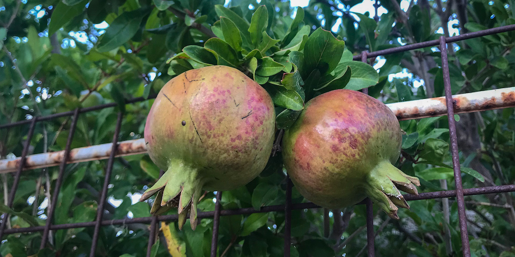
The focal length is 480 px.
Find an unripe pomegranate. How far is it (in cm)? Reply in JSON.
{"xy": [206, 136], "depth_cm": 29.5}
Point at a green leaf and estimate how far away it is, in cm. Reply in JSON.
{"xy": [121, 29], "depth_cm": 43.3}
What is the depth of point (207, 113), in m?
0.298
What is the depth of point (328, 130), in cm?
30.6
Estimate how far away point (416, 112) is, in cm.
34.8
